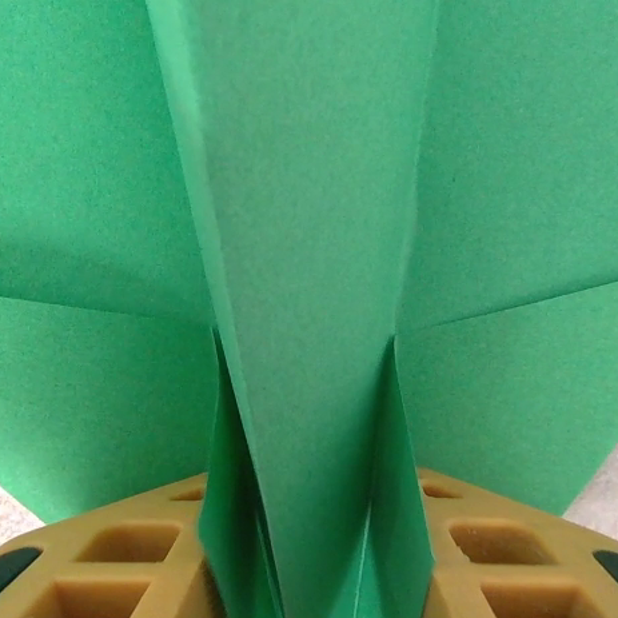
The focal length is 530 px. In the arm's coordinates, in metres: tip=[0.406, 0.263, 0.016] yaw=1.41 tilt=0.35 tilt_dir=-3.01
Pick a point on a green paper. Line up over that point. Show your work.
Green paper: pixel (83, 407)
Where the gripper would land: (317, 490)
Offset right in the picture ~ -0.043 m
Offset up in the picture ~ 0.014 m
Picture right, in the arm's axes = (cos(yaw), sin(yaw)) = (cos(1.41), sin(1.41)) = (0.160, 0.987)
Picture up, in the arm's axes = (-sin(yaw), cos(yaw)) = (-0.987, 0.160)
Move = offset right * picture right + offset up * picture up = -0.043 * (0.160, 0.987) + 0.014 * (-0.987, 0.160) = (-0.021, -0.040) m
Target = tip + move = (0.406, 0.263) + (-0.021, -0.040) = (0.385, 0.223) m
Distance to move = sqrt((-0.021)**2 + (-0.040)**2) = 0.045 m
Lined up already (within 0.02 m)? 0.045 >= 0.02, so no
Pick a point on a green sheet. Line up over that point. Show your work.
Green sheet: pixel (447, 164)
Where the gripper would land: (317, 490)
Offset right in the picture ~ 0.021 m
Offset up in the picture ~ 0.056 m
Picture right, in the arm's axes = (cos(yaw), sin(yaw)) = (cos(1.41), sin(1.41)) = (0.160, 0.987)
Picture up, in the arm's axes = (-sin(yaw), cos(yaw)) = (-0.987, 0.160)
Move = offset right * picture right + offset up * picture up = 0.021 * (0.160, 0.987) + 0.056 * (-0.987, 0.160) = (-0.052, 0.030) m
Target = tip + move = (0.406, 0.263) + (-0.052, 0.030) = (0.354, 0.293) m
Distance to move = sqrt((-0.052)**2 + 0.030**2) = 0.060 m
Lined up already (within 0.02 m)? 0.060 >= 0.02, so no
